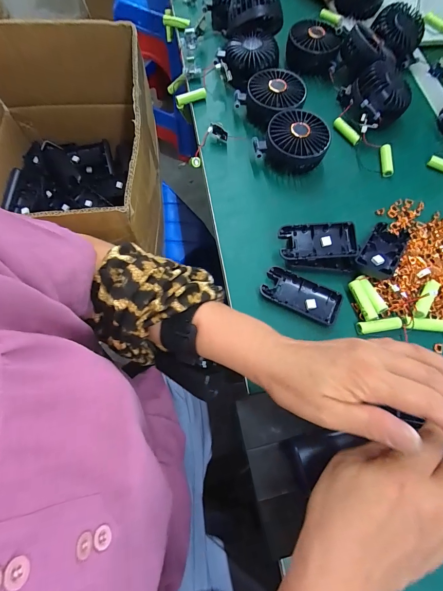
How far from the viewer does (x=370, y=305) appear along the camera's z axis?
0.35m

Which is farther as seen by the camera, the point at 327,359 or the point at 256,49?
the point at 256,49

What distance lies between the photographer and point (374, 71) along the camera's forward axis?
0.43 metres

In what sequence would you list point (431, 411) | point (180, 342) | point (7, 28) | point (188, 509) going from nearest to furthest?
1. point (431, 411)
2. point (180, 342)
3. point (188, 509)
4. point (7, 28)

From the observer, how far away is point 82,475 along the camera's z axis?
7.09 inches

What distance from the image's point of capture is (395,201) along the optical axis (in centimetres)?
41.6

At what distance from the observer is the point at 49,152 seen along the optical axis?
0.59 m

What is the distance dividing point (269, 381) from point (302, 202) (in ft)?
0.94

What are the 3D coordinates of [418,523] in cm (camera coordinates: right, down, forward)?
(12.0, 14.0, 18.1)

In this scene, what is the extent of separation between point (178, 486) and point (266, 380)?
0.814 ft

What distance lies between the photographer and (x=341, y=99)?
482 mm

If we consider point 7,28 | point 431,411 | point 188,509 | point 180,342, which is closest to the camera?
point 431,411

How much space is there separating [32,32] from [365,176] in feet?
1.72

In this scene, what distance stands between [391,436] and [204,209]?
3.563 feet

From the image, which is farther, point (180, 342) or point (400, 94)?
point (400, 94)

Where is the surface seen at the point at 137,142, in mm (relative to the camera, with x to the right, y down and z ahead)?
(-99, -181, 349)

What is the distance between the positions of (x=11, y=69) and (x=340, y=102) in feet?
1.82

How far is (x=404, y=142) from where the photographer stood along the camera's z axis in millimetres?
446

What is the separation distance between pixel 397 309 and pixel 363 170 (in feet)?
0.71

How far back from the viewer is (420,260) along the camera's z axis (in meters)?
0.38

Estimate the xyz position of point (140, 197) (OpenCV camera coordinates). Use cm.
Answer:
(-10.0, -12.0, 36.2)

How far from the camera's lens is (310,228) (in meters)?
0.36
